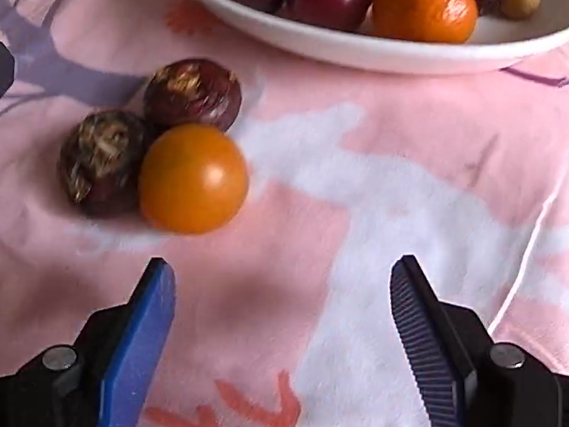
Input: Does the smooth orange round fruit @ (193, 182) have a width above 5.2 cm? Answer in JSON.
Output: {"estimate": false}
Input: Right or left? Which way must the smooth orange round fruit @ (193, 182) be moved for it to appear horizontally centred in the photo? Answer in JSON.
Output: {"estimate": "right"}
